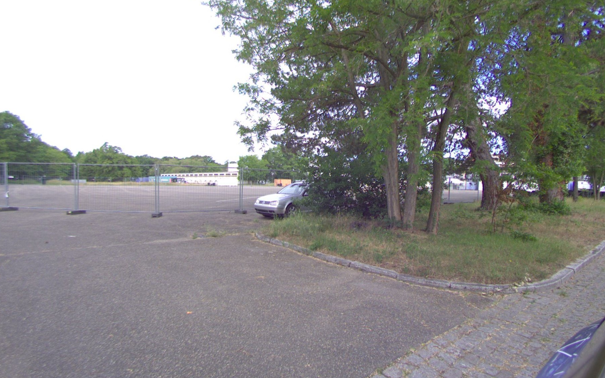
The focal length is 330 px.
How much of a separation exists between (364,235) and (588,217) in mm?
10413

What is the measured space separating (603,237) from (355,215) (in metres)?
6.87

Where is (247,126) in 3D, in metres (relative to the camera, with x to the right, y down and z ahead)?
(-1.71, -1.87, 10.22)

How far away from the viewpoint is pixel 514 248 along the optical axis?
6649 millimetres

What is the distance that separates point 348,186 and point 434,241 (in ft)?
9.85

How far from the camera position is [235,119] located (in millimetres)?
9878

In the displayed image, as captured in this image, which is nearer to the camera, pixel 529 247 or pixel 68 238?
pixel 529 247

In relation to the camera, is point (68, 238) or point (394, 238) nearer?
point (394, 238)

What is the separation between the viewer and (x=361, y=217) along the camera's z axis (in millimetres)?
9809

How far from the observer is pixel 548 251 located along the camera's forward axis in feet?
21.6

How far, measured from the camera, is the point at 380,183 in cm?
1049

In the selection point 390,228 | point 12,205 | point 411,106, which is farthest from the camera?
point 12,205

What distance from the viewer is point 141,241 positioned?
27.0 feet

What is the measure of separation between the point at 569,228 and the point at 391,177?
18.9 feet

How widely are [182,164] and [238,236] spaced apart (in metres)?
5.68

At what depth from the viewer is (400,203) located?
969 centimetres

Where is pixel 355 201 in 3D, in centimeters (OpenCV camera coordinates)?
(174, 39, 1101)

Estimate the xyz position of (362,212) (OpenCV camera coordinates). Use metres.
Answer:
(1.87, 0.69, 10.34)

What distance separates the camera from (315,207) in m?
10.3

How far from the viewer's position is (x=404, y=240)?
7.50 m

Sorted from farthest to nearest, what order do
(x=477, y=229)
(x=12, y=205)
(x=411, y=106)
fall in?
(x=12, y=205), (x=477, y=229), (x=411, y=106)

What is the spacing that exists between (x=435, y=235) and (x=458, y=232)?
147cm

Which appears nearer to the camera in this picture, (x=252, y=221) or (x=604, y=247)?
(x=604, y=247)
